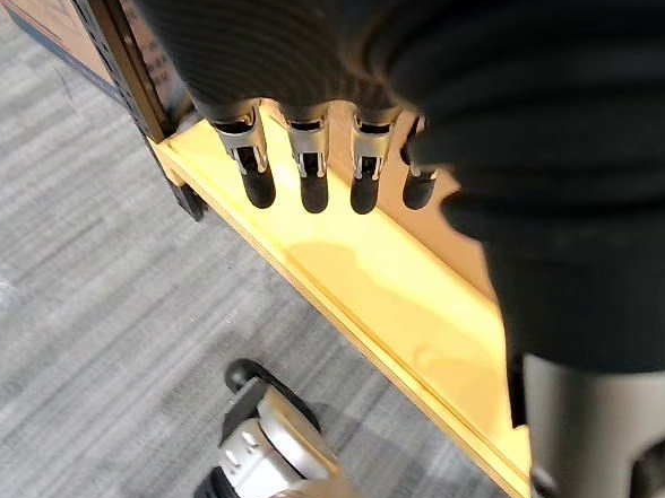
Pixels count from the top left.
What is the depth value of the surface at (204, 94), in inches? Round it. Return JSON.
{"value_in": 3}
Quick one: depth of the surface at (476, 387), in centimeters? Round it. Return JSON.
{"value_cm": 39}
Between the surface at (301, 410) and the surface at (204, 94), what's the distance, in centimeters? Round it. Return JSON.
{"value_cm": 54}
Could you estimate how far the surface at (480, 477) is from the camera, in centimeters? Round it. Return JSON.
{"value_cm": 53}
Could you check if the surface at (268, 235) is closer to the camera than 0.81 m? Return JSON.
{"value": true}
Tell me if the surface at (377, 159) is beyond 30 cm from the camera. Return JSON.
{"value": false}
